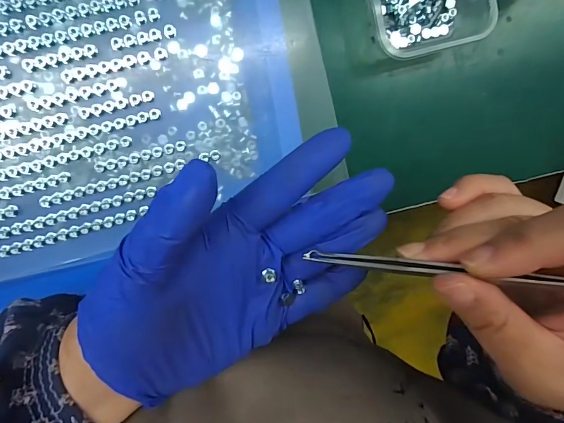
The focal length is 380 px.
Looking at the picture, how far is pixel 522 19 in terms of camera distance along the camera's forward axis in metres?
0.28

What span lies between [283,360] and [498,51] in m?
0.26

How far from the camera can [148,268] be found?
131 millimetres

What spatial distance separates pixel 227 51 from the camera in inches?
9.55

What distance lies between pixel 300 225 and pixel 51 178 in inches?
5.65

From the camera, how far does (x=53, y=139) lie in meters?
0.20

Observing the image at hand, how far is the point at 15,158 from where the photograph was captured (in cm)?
20.0

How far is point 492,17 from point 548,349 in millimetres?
205

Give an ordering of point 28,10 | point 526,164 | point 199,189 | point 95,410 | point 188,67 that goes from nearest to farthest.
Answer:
point 199,189, point 95,410, point 28,10, point 188,67, point 526,164

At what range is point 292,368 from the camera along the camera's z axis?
210mm

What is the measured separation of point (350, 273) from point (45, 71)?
19.6 cm

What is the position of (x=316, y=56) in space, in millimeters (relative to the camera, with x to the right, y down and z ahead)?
(20, -93, 224)

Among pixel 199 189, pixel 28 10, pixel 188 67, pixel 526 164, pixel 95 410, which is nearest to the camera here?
pixel 199 189

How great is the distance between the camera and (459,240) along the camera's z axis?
0.534ft

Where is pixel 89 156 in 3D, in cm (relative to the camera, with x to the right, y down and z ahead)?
(-11.1, -3.2, 20.8)

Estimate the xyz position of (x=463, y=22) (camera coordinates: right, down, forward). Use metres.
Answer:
(0.127, -0.134, 0.271)

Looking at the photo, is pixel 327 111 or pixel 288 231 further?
pixel 327 111

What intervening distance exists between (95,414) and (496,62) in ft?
1.10

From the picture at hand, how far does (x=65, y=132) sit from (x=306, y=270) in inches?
6.02

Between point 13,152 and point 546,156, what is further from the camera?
point 546,156

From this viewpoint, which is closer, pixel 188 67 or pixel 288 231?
pixel 288 231

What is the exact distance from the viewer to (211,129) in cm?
24.8

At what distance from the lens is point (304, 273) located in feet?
0.62
